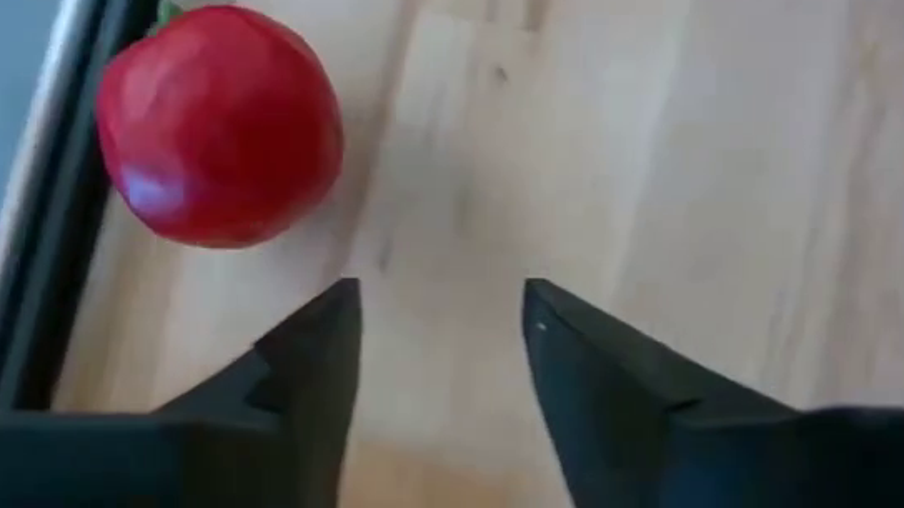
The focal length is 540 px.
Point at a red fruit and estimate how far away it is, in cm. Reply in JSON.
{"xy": [217, 100], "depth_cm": 13.5}
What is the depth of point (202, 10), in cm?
14.3
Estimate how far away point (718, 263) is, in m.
0.168
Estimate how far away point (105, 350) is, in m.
0.197
